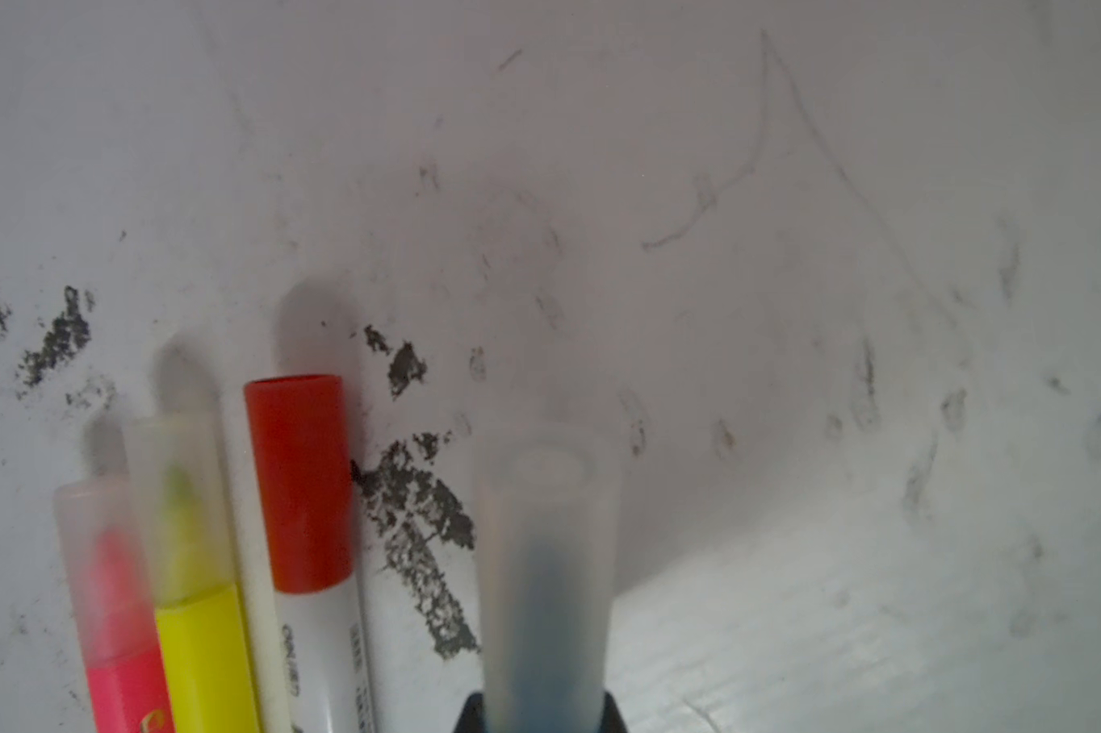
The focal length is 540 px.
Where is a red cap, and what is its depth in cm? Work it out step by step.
Location: (296, 404)
Endpoints: (291, 377), (318, 590)
Size in pixels = √((318 − 291)² + (590 − 377)²) = 215 px
Actual size ≈ 3.9 cm
Distance from the camera = focal length × actual size ÷ size in pixels = 540 × 3.9 ÷ 215 = 9.8 cm
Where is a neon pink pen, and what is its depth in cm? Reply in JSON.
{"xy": [114, 609], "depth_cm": 11.3}
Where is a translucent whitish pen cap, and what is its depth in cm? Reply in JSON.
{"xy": [173, 454], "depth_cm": 11.0}
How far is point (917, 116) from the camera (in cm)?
9.0
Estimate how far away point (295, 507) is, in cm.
10.3
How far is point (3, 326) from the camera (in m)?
0.121
